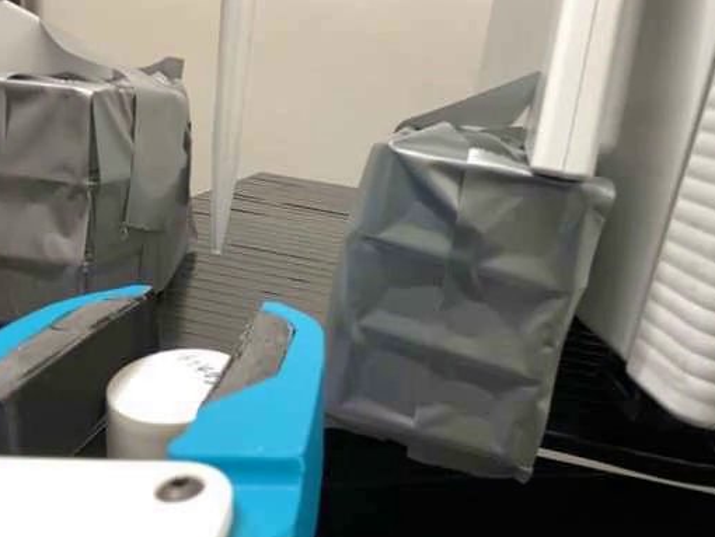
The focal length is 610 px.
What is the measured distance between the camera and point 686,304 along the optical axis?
20.2cm

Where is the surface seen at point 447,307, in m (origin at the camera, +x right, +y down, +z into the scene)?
(0.034, 0.015, 0.227)

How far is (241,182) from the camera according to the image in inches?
28.22

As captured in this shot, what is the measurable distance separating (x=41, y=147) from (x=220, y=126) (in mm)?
95

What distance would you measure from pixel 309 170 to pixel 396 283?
1.912ft

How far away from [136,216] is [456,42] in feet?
1.676

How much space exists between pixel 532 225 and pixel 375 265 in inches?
2.31

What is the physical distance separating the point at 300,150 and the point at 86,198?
53.0 cm

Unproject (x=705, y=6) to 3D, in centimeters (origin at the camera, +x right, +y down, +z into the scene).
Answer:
(12.0, -9.0, 20.9)

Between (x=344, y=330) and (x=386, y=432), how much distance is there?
0.048m

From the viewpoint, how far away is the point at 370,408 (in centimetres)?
24.7

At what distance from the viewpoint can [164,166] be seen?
1.076 feet

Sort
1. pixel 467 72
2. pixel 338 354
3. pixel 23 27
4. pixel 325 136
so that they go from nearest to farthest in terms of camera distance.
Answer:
pixel 338 354, pixel 23 27, pixel 467 72, pixel 325 136

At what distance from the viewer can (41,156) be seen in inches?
10.61

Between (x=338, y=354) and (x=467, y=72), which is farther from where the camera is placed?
(x=467, y=72)

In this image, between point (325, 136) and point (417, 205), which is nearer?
point (417, 205)

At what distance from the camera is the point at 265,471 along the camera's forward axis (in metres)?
0.073

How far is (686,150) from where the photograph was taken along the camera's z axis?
0.692 feet

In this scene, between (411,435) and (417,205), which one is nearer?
(417,205)

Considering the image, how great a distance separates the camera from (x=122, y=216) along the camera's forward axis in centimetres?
29.6

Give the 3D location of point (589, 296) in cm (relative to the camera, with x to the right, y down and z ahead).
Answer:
(10.4, 1.3, 27.2)

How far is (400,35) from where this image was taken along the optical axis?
2.348ft

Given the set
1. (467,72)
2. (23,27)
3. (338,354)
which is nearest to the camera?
(338,354)
